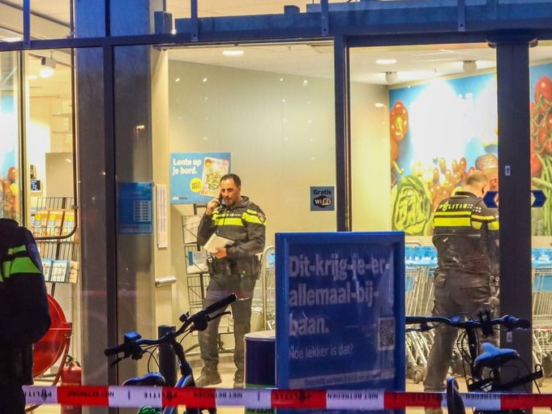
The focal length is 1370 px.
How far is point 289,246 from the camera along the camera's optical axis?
231 inches

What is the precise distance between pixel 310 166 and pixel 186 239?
1088 mm

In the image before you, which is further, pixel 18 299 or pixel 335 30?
pixel 335 30

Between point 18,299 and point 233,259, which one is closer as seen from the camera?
point 18,299

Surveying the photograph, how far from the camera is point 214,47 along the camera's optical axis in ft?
33.4

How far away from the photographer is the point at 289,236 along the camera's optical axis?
586 centimetres

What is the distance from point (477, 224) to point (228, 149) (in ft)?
6.24

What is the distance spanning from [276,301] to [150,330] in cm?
441

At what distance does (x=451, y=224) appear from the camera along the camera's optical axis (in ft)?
34.1

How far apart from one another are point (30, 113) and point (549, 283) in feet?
13.1

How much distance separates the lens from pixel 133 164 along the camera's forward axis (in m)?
10.1

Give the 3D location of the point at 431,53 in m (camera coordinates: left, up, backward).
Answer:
(-1.11, 1.11, -10.18)

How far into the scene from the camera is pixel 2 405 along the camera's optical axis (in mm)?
5344

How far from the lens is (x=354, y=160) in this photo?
10243 millimetres

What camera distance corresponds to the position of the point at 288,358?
229 inches

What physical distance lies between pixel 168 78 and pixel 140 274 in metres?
1.48

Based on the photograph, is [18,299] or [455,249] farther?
[455,249]

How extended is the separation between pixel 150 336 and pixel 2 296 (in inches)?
190

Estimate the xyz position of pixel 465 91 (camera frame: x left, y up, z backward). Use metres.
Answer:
(-1.36, 0.84, -10.26)

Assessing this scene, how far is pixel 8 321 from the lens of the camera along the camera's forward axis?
5365 mm

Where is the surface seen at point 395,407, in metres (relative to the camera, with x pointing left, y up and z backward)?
(-0.51, -0.88, -6.07)
